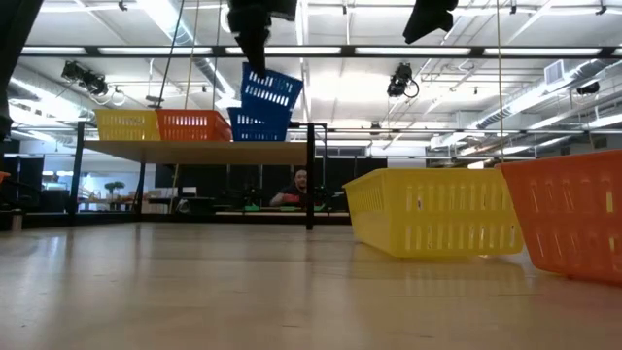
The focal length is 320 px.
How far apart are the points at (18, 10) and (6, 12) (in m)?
0.013
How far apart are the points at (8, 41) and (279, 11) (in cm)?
36.0
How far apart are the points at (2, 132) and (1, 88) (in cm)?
5.6
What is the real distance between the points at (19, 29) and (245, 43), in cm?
29.1
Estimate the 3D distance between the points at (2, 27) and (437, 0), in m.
0.610
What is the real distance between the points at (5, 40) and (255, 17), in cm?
30.9
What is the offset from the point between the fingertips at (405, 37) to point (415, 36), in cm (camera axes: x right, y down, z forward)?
1.9, -0.4, 0.4
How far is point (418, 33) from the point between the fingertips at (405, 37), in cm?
2.6
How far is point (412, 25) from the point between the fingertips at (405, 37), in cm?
2.7
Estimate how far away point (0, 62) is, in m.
0.395
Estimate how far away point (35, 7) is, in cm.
42.3
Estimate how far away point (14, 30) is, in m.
0.400
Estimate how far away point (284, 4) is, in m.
0.509
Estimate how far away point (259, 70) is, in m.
0.546
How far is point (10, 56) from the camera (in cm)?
40.7
